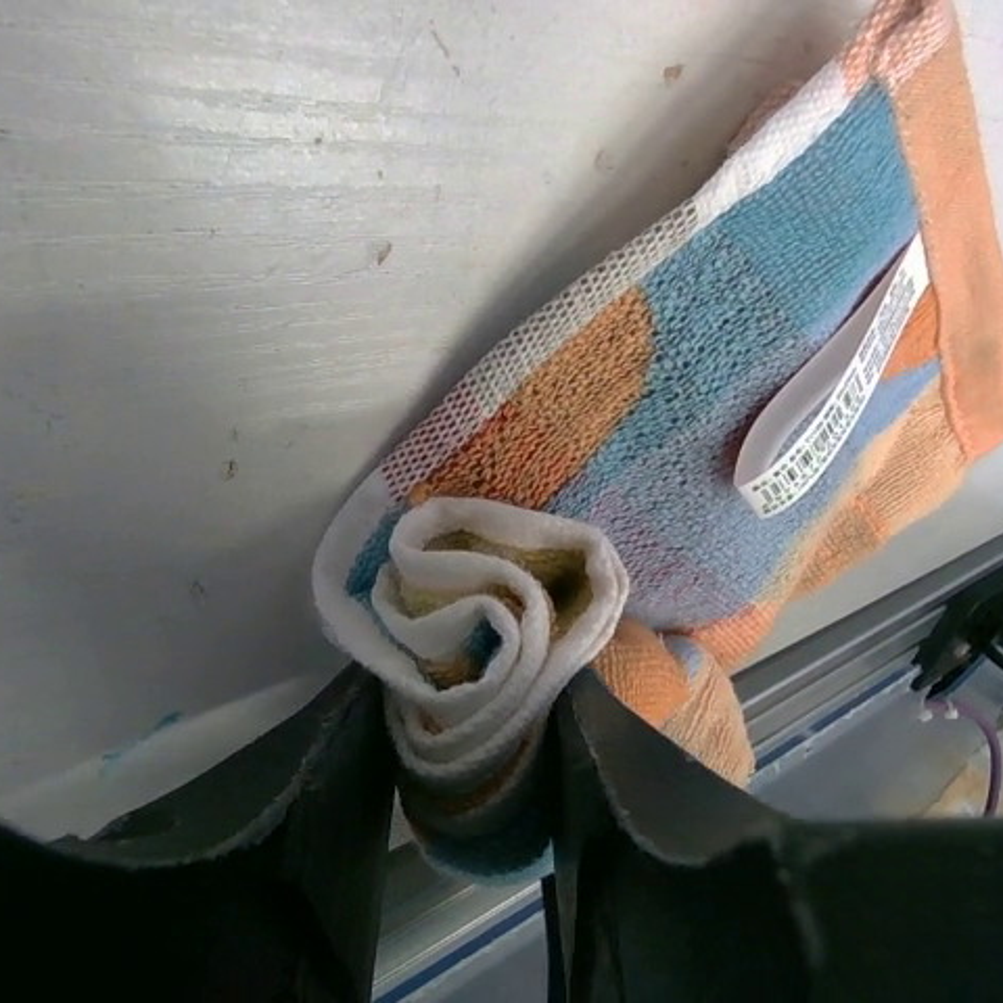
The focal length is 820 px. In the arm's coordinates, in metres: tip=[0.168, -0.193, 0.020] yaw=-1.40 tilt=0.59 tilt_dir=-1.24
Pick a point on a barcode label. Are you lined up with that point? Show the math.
Barcode label: at (843, 377)
Going straight down, the gripper lands at: (438, 597)
Error right in the picture ≈ 0.063 m
Error up in the picture ≈ 0.043 m
Picture right, in the arm's axes = (cos(yaw), sin(yaw)) = (cos(-1.40), sin(-1.40)) = (0.170, -0.985)
Picture up, in the arm's axes = (-sin(yaw), cos(yaw)) = (0.985, 0.170)
Move = error right * picture right + error up * picture up = 0.063 * (0.170, -0.985) + 0.043 * (0.985, 0.170) = (0.053, -0.055) m
New position = tip + move = (0.168, -0.193) + (0.053, -0.055) = (0.221, -0.248) m
Length of the move = sqrt(0.053^2 + (-0.055)^2) = 0.076 m
Lined up (within 0.02 m)? 0.076 >= 0.02, so no
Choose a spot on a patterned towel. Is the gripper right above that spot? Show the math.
Patterned towel: at (569, 475)
Going straight down, the gripper lands at: (438, 597)
Error right in the picture ≈ 0.017 m
Error up in the picture ≈ 0.035 m
Picture right, in the arm's axes = (cos(yaw), sin(yaw)) = (cos(-1.40), sin(-1.40)) = (0.170, -0.985)
Picture up, in the arm's axes = (-sin(yaw), cos(yaw)) = (0.985, 0.170)
Move = error right * picture right + error up * picture up = 0.017 * (0.170, -0.985) + 0.035 * (0.985, 0.170) = (0.037, -0.011) m
New position = tip + move = (0.168, -0.193) + (0.037, -0.011) = (0.205, -0.204) m
Length of the move = sqrt(0.037^2 + (-0.011)^2) = 0.039 m
Lined up (within 0.02 m)? 0.039 >= 0.02, so no
